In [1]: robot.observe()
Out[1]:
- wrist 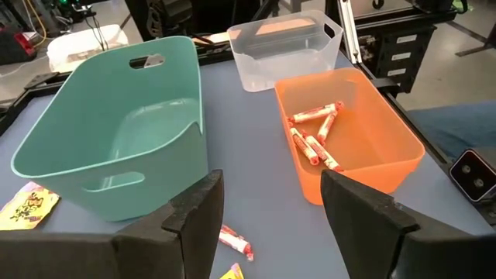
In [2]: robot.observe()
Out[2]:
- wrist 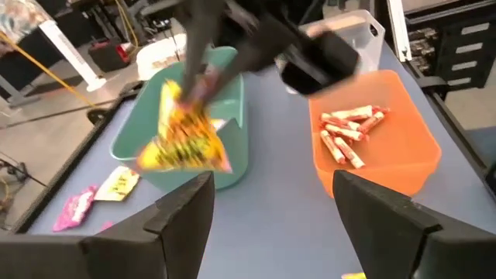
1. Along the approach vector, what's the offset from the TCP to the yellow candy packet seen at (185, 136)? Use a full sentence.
The axial distance from the jaws to the yellow candy packet seen at (185, 136) is 2.4 inches.
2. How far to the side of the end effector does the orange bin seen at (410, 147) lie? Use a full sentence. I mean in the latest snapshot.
Relative to the jaws, the side-to-side position of the orange bin seen at (410, 147) is 7.9 inches to the right.
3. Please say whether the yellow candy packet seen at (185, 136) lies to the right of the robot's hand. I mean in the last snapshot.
No
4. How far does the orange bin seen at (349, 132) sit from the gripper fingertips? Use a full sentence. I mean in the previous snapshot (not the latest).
Distance from the claw tips to the orange bin seen at (349, 132) is estimated at 11.4 inches.
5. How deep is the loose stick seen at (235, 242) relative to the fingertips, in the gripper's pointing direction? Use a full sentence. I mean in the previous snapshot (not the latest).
The gripper's remaining advance to be level with the loose stick seen at (235, 242) is 4.6 inches.
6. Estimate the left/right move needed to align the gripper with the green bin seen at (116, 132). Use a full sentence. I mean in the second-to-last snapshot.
Seen from the wrist camera, the green bin seen at (116, 132) is offset from the fingertips by 9.6 inches to the left.
